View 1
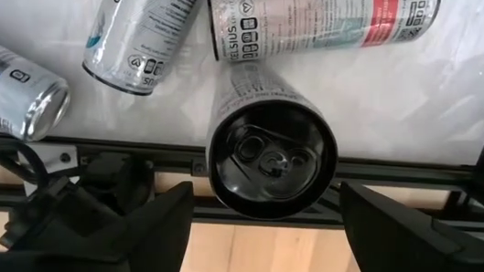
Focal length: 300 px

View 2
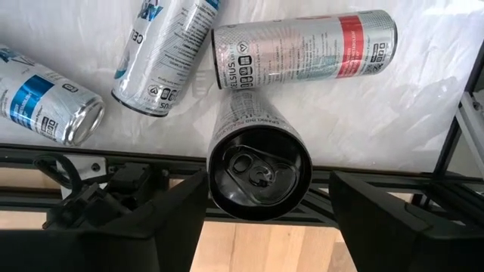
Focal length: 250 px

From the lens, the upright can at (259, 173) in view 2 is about 12.7 centimetres away.
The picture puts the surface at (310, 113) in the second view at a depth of 27.7 centimetres.
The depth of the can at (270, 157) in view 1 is 12.4 centimetres.
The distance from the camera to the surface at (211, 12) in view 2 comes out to 20.4 centimetres.
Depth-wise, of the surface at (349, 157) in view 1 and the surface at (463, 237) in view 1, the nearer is the surface at (463, 237) in view 1.
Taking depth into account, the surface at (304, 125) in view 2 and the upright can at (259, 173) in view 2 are 16.9 centimetres apart.
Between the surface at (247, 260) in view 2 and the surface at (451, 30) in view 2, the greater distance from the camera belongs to the surface at (247, 260) in view 2.
